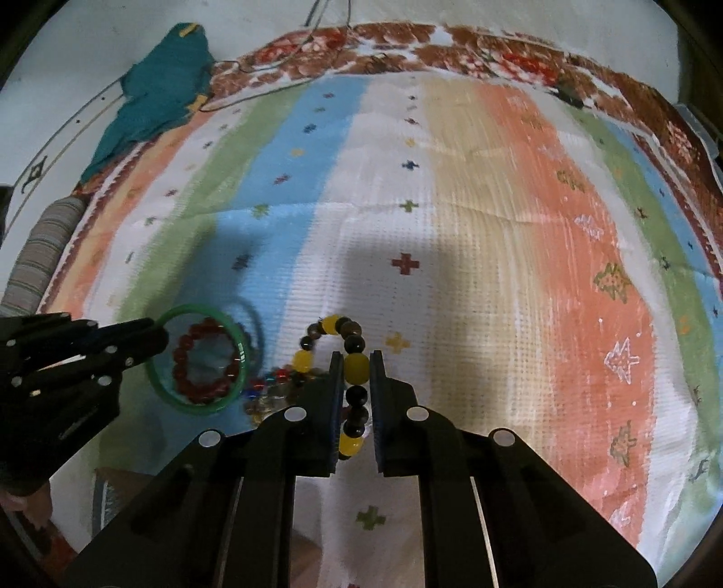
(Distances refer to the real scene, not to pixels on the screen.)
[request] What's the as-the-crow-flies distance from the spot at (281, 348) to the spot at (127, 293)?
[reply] 0.217 metres
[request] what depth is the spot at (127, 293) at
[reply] 0.231 metres
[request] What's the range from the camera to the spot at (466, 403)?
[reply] 0.152 metres
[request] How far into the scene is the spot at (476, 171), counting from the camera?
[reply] 0.247 metres
